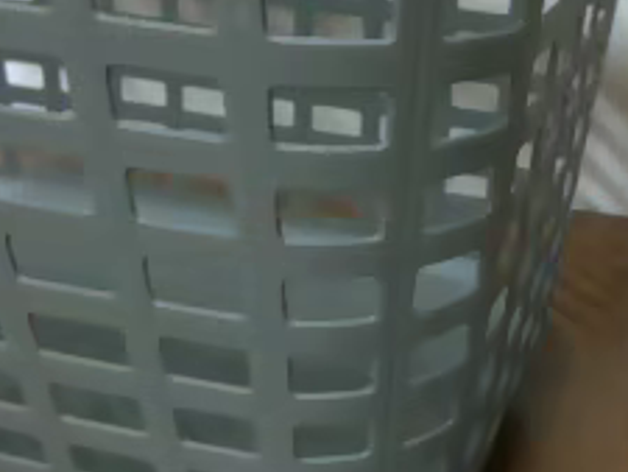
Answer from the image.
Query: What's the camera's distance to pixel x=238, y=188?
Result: 20.5 centimetres
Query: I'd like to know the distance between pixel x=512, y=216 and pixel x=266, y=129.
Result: 7.2 centimetres
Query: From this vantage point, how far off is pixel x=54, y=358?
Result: 25.6 centimetres
